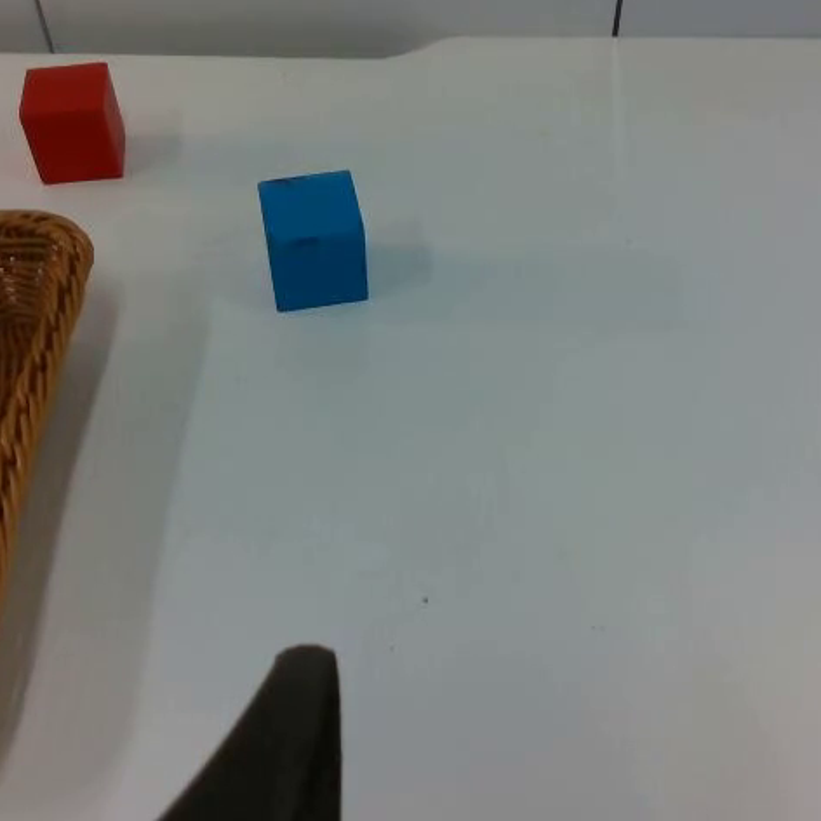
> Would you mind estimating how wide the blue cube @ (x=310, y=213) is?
approximately 4.8 cm
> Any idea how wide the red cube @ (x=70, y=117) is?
approximately 5.7 cm
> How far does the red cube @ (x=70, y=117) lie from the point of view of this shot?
approximately 61.1 cm
